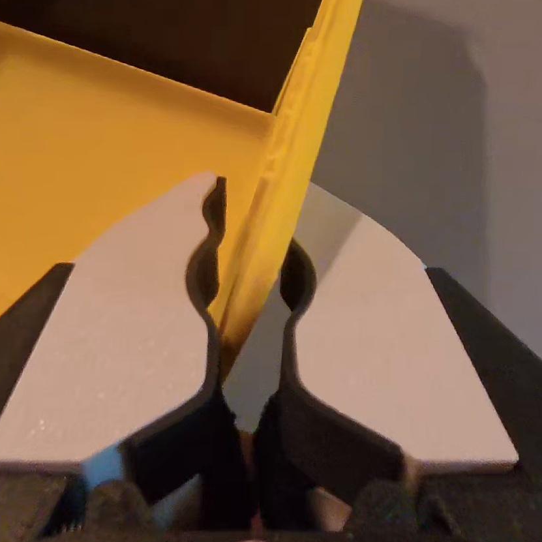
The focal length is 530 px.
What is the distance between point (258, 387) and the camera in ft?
0.613

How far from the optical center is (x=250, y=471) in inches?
6.87

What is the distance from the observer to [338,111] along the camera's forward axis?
25.5 cm

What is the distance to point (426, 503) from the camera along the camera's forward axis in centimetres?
6.6

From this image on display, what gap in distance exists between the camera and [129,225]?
0.104 m

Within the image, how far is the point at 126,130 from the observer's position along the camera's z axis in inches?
8.30

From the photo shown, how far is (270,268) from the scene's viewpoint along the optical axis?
0.327ft
